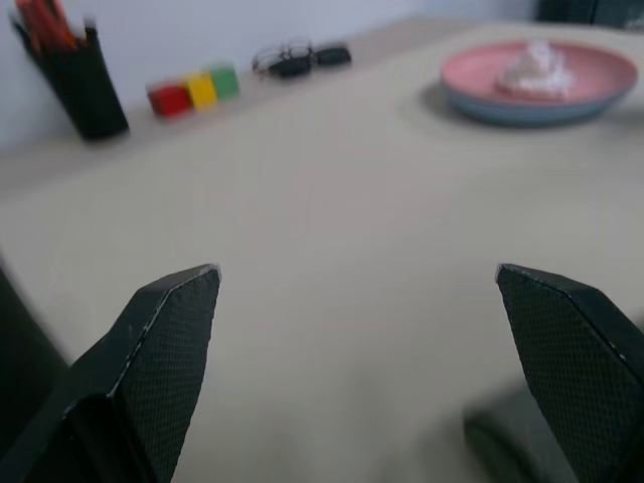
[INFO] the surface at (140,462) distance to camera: 6.1 cm
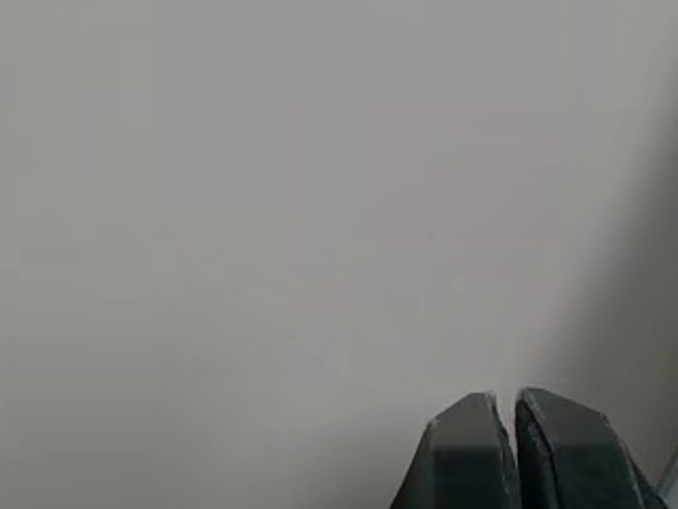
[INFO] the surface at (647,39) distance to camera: 13.6 cm
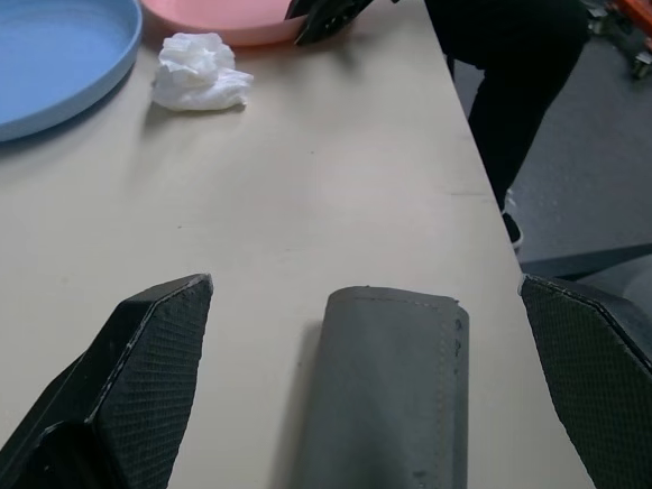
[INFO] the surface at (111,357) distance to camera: 6.4 cm
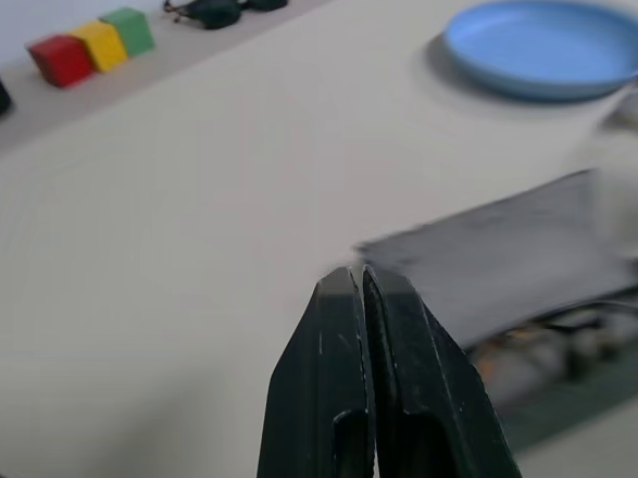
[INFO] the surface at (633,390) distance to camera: 19.1 cm
